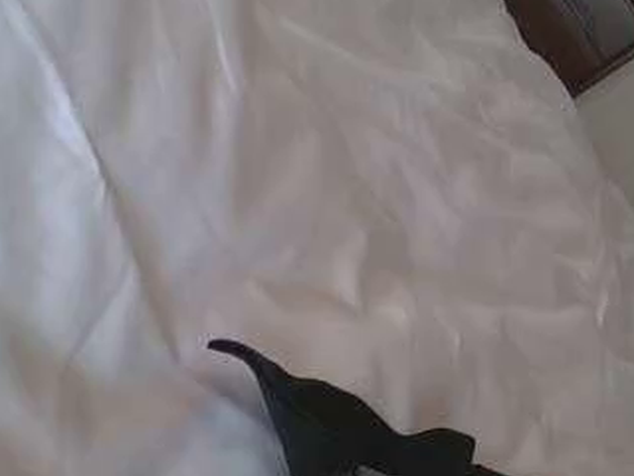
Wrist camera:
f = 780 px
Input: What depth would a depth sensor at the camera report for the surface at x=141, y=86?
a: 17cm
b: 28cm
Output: b
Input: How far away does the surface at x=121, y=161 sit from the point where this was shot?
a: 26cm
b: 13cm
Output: a
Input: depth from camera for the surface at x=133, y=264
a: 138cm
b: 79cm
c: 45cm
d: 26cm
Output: d
